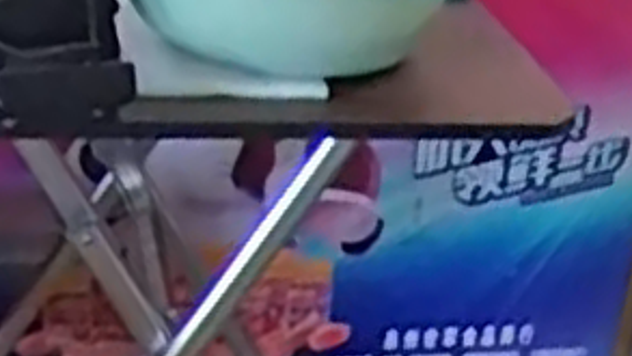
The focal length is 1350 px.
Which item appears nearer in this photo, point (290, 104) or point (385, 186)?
point (290, 104)

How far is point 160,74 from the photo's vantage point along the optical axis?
3.463ft

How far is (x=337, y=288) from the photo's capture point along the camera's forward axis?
1752mm

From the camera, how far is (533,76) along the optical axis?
107.5cm

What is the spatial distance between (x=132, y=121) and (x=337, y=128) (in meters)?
0.153

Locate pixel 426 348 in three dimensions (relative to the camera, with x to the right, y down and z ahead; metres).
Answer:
(0.148, 0.229, 1.814)

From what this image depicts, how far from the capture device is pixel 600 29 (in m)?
1.660

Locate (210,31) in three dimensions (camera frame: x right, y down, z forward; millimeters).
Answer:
(-79, -110, 1014)

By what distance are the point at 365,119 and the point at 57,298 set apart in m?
0.726

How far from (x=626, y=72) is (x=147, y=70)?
0.830 metres

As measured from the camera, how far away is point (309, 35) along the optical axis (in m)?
1.033

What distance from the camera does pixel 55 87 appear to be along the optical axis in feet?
2.983

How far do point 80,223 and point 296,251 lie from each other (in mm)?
659

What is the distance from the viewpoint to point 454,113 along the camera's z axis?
1.029 meters

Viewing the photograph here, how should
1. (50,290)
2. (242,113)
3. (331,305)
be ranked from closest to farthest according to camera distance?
(242,113)
(50,290)
(331,305)

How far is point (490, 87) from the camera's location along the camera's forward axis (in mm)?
1042

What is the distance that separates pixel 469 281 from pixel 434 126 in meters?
0.779

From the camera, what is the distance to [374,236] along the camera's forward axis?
171.2cm

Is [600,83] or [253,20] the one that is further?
[600,83]

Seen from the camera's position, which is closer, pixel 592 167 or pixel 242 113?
pixel 242 113

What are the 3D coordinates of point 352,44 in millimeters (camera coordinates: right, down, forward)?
(29, -105, 1057)

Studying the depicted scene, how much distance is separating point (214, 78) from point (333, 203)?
63.4 cm

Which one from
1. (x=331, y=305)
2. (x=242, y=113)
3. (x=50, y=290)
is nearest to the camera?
(x=242, y=113)
